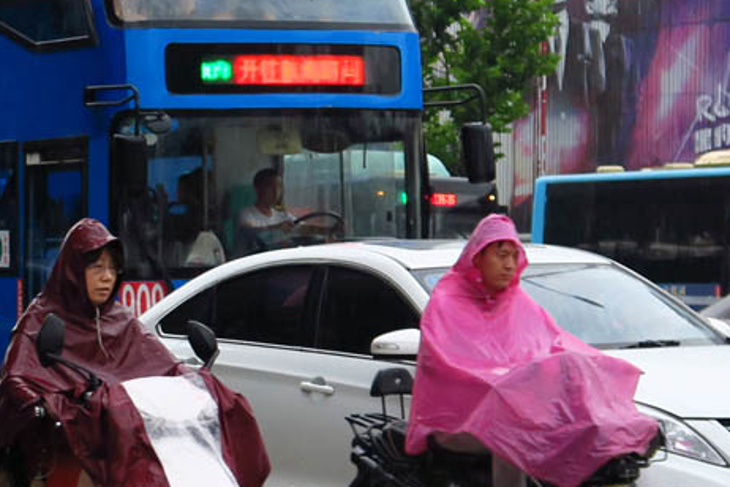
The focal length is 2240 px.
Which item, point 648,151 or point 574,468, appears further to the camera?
point 648,151

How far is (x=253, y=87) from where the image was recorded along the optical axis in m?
15.5

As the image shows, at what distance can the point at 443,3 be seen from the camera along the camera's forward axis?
48478 mm

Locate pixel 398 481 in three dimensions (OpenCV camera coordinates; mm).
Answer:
(138, 967, 9120)

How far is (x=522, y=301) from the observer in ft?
30.1

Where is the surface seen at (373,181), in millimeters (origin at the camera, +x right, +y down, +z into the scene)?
(60, -439, 15820)

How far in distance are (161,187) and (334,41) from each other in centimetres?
158

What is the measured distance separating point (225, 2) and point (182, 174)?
1222 millimetres

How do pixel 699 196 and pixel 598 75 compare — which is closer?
pixel 699 196

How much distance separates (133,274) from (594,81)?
150 ft

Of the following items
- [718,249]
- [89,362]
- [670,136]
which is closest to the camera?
[89,362]

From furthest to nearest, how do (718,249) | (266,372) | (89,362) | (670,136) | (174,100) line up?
(670,136)
(718,249)
(174,100)
(266,372)
(89,362)

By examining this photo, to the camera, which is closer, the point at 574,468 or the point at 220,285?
the point at 574,468

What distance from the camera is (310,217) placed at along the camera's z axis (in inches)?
614

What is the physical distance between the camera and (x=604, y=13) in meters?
59.8

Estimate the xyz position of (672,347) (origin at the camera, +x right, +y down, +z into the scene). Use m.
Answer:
(1.40, 0.47, 10.35)

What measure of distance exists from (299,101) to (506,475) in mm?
7152

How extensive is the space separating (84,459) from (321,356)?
332 cm

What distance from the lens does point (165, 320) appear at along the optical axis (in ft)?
37.3

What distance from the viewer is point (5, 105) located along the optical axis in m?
16.6

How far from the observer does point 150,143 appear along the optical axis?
608 inches

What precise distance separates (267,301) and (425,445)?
2.13 meters

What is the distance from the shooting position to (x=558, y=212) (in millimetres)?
30285
